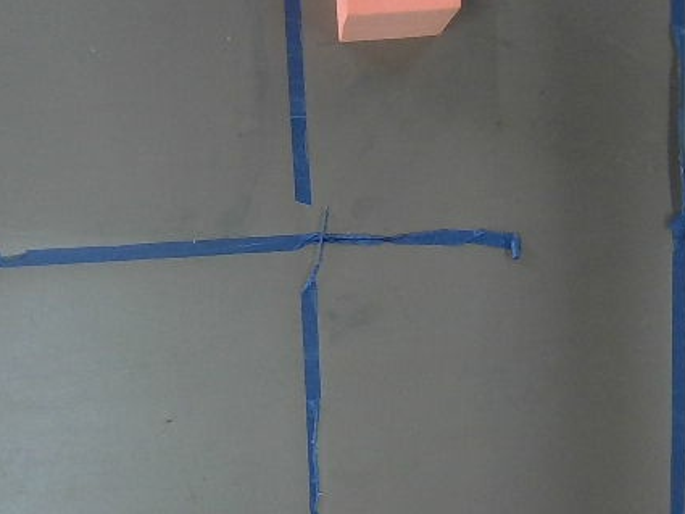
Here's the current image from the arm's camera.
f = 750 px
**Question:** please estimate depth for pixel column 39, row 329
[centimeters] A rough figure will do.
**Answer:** About 46 centimeters from the camera.

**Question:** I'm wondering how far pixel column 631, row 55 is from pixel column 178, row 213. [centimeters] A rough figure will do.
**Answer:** 30 centimeters or so.

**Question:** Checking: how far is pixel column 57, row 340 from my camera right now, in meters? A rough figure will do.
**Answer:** Its depth is about 0.46 meters.

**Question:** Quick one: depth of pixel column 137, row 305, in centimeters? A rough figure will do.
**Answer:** Around 46 centimeters.

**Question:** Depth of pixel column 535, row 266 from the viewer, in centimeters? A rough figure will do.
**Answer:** 48 centimeters from the camera.

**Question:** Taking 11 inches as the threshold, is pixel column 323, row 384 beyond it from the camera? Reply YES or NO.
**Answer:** YES.

